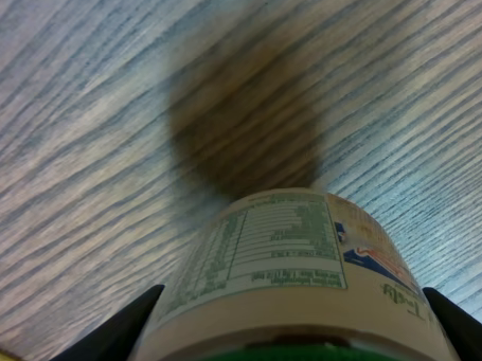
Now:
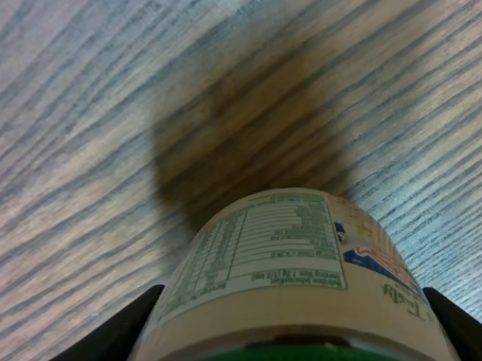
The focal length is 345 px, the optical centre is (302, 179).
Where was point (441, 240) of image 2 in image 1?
[419, 193]
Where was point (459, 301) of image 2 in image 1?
[436, 251]
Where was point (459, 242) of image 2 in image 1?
[435, 195]
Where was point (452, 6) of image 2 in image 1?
out of view
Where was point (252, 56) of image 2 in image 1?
[249, 19]
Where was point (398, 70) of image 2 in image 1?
[381, 34]
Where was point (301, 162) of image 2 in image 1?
[293, 119]
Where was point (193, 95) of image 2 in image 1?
[195, 55]
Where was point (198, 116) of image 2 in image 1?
[200, 75]
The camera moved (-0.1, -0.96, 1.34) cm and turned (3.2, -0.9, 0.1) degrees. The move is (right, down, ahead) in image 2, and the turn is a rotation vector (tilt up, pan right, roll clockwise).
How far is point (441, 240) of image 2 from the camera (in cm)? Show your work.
Match in image 1: (419, 193)
Lens distortion: small
Without the rotation = (419, 193) rotated by (-3.2, 0.9, -0.1) degrees = (426, 212)
Disparity in y = 212 - 240 = -28 px
Pixels from centre = 212 - 179 = 33 px
Depth = (focal length · move down - pixels from centre · move ahead) / disparity = (345 · (-0.96) - 33 · 1.34) / (-28) = (-331.2 - 44.22) / (-28) = -375.42 / (-28) = 13.4 cm
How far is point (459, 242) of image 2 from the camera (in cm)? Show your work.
Match in image 1: (435, 195)
Lens distortion: small
Without the rotation = (435, 195) rotated by (-3.2, 0.9, -0.1) degrees = (442, 214)
Disparity in y = 214 - 242 = -28 px
Pixels from centre = 214 - 179 = 35 px
Depth = (focal length · move down - pixels from centre · move ahead) / disparity = (345 · (-0.96) - 35 · 1.34) / (-28) = (-331.2 - 46.9) / (-28) = -378.1 / (-28) = 13.5 cm
